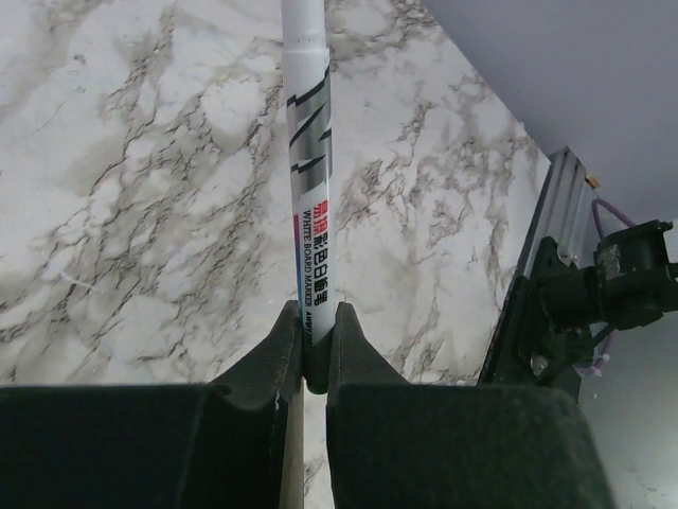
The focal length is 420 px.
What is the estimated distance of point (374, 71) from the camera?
0.467 m

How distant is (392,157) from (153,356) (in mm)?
300

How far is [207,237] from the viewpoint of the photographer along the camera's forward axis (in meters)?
0.296

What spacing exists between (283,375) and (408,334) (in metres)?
0.296

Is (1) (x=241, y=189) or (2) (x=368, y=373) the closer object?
(2) (x=368, y=373)

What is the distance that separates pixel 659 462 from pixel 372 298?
0.464 metres

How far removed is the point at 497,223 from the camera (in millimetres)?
506

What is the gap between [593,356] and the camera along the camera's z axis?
524 mm

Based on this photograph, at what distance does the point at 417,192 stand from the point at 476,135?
170 millimetres

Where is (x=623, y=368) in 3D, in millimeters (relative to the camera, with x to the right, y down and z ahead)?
(375, 145, 549)

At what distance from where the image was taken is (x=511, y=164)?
571 mm

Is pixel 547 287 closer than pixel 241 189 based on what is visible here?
No

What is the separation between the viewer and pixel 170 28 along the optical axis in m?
0.335

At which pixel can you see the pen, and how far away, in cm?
(309, 158), 9.3 cm

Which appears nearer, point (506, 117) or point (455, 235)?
point (455, 235)

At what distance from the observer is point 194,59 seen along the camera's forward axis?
338 mm

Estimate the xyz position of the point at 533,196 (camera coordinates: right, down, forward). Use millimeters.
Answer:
(268, -88, 579)

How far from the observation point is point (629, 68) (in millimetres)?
561
